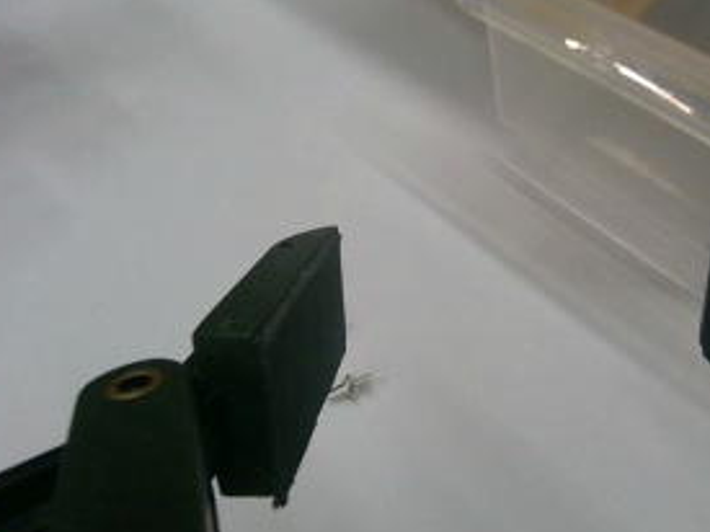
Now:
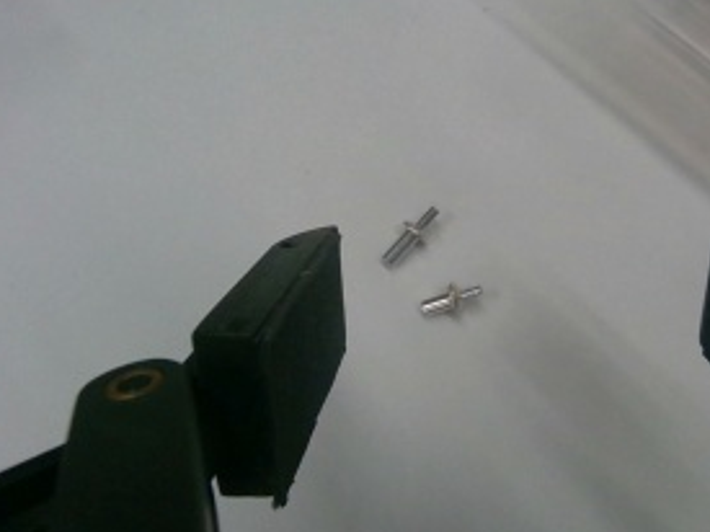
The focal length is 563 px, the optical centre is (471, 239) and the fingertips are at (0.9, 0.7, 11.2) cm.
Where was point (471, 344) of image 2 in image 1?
[365, 420]
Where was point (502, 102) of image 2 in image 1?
[389, 234]
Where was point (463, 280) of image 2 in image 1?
[358, 371]
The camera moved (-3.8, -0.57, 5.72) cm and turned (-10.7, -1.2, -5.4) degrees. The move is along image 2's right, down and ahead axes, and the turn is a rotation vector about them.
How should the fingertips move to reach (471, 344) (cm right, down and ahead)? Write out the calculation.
Match in image 1: (365, 420)
Lens distortion: small
Without the rotation = (365, 420) rotated by (10.7, 1.2, 5.4) degrees = (370, 299)
Shift in x = 370 − 471 = -101 px
Pixels from centre = 370 − 471 = -101 px
Depth = (focal length × move right − pixels from centre × move ahead) ÷ shift = (563 × (-3.8) − (-101) × 5.72) ÷ (-101) = (-2139.4 − (-577.72)) ÷ (-101) = -1561.68 ÷ (-101) = 15.5 cm
Right of the camera = (x − centre x) × depth ÷ focal length = (471 − 471) × 15.5 ÷ 563 = 0.0 cm
Down from the camera = (y − centre y) × depth ÷ focal length = (344 − 239) × 15.5 ÷ 563 = 2.9 cm
Offset = (right, down, depth) − fingertips = (0.0, 2.9, 15.5) − (0.9, 0.7, 11.2) = (-0.9, 2.2, 4.3) cm
If I closed now, would that point be between the fingertips? no
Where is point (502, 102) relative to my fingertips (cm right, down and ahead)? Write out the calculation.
Match in image 1: (389, 234)
Lens distortion: small
Without the rotation = (389, 234) rotated by (10.7, 1.2, 5.4) degrees = (405, 120)
Shift in x = 405 − 502 = -97 px
Pixels from centre = 405 − 471 = -66 px
Depth = (focal length × move right − pixels from centre × move ahead) ÷ shift = (563 × (-3.8) − (-66) × 5.72) ÷ (-97) = (-2139.4 − (-377.52)) ÷ (-97) = -1761.88 ÷ (-97) = 18.2 cm
Right of the camera = (x − centre x) × depth ÷ focal length = (502 − 471) × 18.2 ÷ 563 = 1.0 cm
Down from the camera = (y − centre y) × depth ÷ focal length = (102 − 239) × 18.2 ÷ 563 = -4.4 cm
Offset = (right, down, depth) − fingertips = (1.0, -4.4, 18.2) − (0.9, 0.7, 11.2) = (0.1, -5.1, 7.0) cm
If I closed now, would that point be between the fingertips? no
